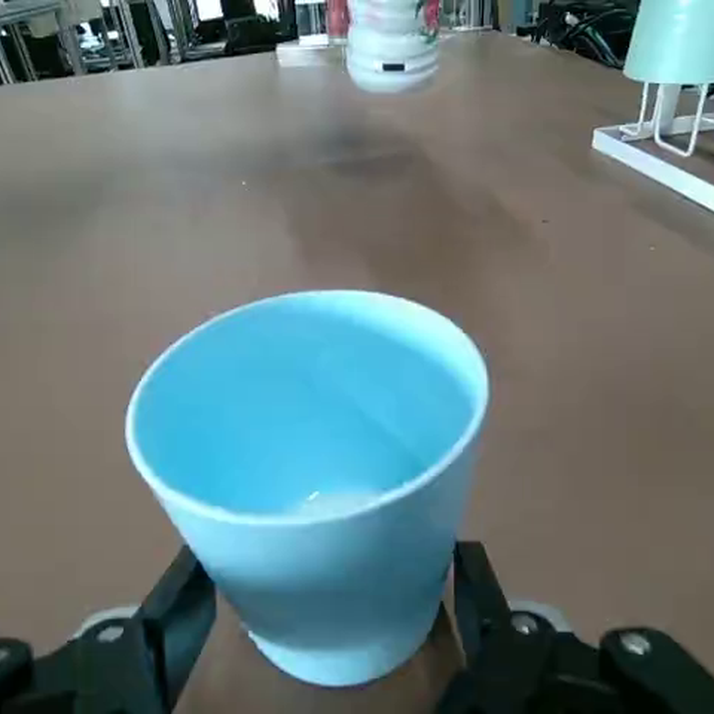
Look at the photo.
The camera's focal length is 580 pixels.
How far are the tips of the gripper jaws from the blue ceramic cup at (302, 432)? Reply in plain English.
The distance separating the blue ceramic cup at (302, 432) from the fingertips is 3.6 cm.
